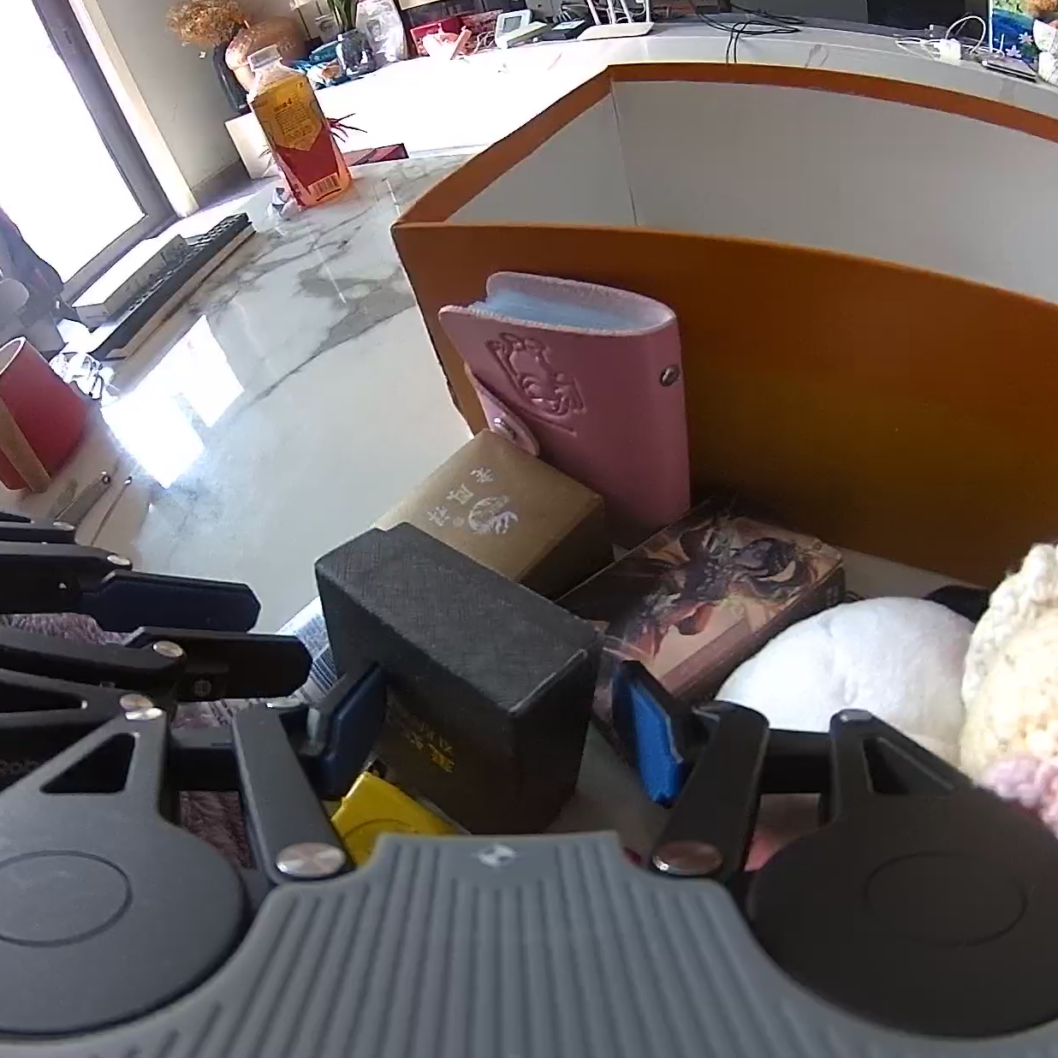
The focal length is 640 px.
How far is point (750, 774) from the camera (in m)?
0.07
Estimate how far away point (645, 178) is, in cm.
34.0
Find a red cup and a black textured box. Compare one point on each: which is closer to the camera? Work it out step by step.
Red cup: at (24, 416), depth ≈ 35.3 cm
Black textured box: at (460, 664), depth ≈ 12.2 cm
Depths: 12.2 < 35.3
Closer to the camera: black textured box
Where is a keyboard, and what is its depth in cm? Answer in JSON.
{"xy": [169, 279], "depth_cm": 50.5}
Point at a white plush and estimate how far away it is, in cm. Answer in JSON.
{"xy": [846, 664], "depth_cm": 12.7}
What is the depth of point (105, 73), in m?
1.71
